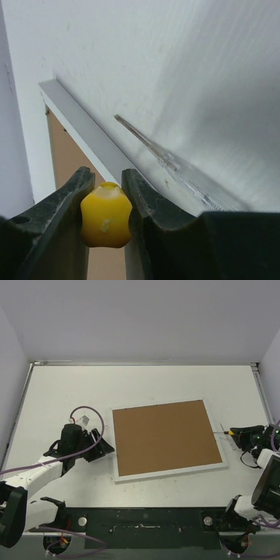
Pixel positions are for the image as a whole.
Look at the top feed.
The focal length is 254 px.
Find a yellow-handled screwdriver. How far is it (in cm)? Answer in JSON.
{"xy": [105, 215], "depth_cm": 9.6}
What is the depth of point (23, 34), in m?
0.383
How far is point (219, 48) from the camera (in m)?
0.126
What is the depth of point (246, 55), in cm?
11.6
